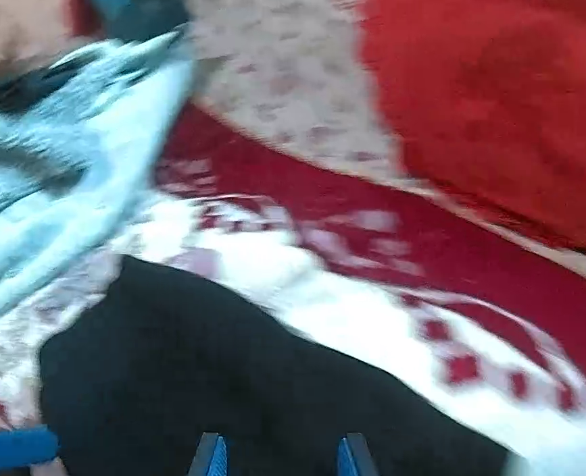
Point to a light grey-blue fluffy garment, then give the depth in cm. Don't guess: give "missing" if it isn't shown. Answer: column 36, row 180, 41.2 cm
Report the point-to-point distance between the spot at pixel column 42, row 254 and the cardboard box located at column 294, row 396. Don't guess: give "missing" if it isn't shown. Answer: missing
